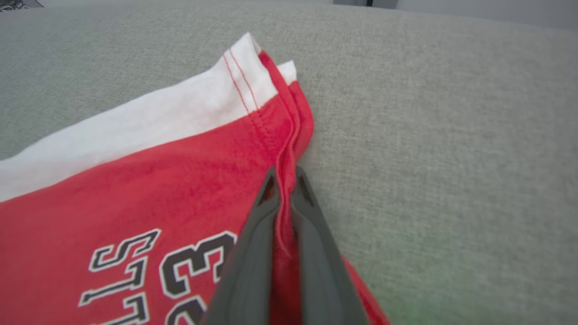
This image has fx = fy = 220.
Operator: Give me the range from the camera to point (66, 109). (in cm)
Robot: That's 14.0 cm.
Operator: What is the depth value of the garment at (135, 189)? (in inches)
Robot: About 3.7 in.
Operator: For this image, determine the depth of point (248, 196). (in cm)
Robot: Roughly 8.9 cm.
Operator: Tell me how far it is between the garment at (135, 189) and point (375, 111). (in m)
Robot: Roughly 0.116 m.
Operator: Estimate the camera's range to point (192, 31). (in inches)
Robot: 6.2 in.
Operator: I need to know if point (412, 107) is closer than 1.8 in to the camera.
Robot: No.
